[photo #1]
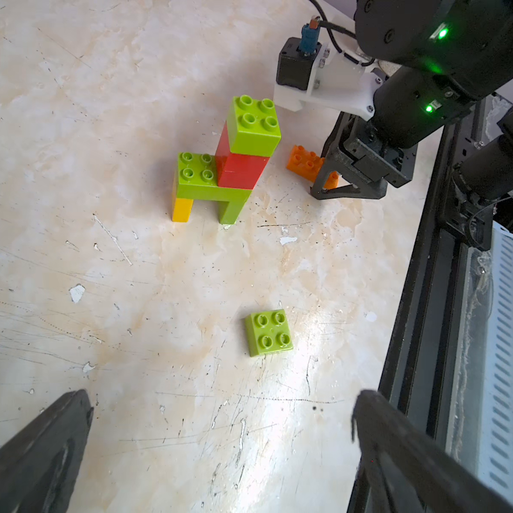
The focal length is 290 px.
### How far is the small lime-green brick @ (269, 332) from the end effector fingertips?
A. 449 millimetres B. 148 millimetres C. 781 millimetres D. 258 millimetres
B

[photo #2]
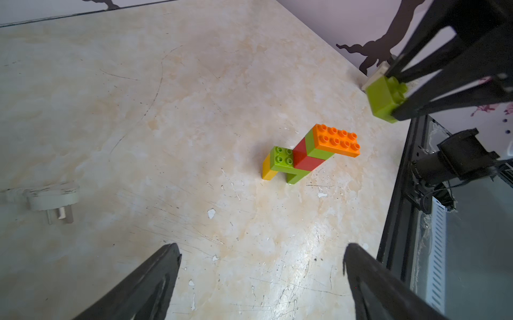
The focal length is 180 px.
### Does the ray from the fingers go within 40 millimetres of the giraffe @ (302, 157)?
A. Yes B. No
B

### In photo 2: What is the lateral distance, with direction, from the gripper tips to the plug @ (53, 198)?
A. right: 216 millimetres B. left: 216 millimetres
B

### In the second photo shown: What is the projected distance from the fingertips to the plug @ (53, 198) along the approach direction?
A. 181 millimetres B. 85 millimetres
B

